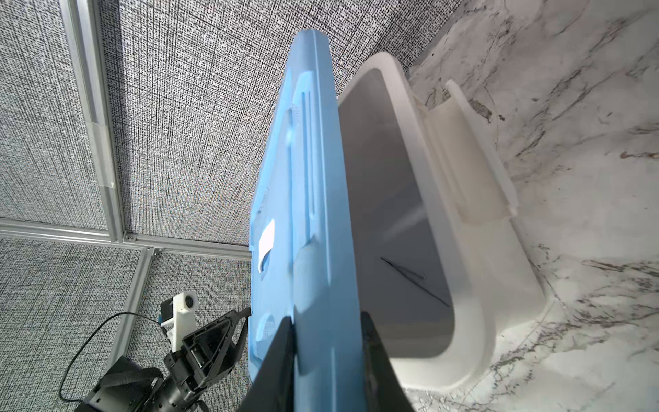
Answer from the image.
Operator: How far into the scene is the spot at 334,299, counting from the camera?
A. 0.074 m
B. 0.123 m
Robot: A. 0.074 m
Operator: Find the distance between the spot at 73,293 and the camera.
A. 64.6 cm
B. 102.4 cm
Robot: A. 64.6 cm
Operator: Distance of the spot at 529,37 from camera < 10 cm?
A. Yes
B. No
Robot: B. No
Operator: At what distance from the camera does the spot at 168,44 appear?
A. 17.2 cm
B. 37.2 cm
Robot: B. 37.2 cm
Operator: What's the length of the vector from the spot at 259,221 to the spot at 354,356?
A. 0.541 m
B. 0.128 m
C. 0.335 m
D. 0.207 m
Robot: D. 0.207 m
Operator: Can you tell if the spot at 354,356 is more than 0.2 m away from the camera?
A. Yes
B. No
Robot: B. No
